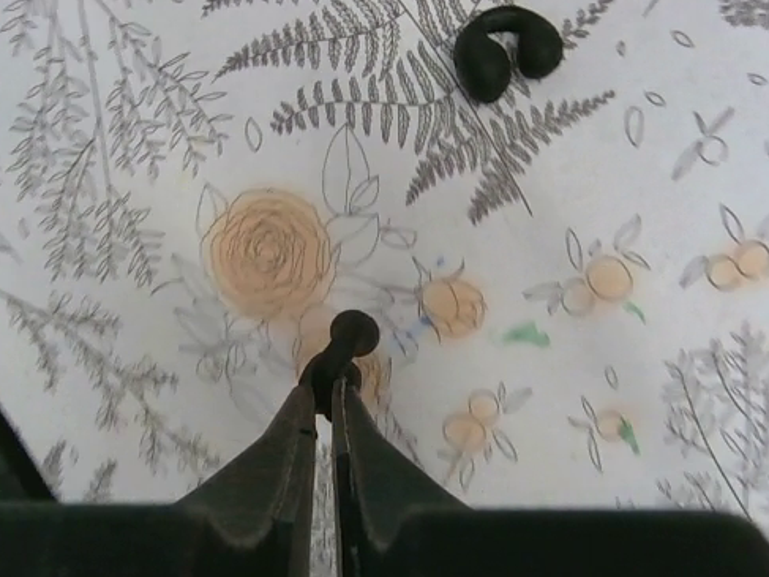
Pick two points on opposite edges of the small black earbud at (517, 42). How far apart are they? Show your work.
Physical size ≈ 2.6 cm
Edges: (459, 72), (552, 25)
Size in the image = √((552 - 459)² + (72 - 25)²) = 104 px
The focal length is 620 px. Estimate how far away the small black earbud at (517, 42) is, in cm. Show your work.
Distance = focal length · physical size / size in the image = 620 · 2.6 / 104 = 15.5 cm
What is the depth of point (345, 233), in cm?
18.4
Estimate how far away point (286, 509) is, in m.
0.076
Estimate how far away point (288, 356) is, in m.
0.195
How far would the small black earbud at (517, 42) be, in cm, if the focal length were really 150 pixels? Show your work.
Distance = focal length · physical size / size in the image = 150 · 2.6 / 104 = 3.8 cm
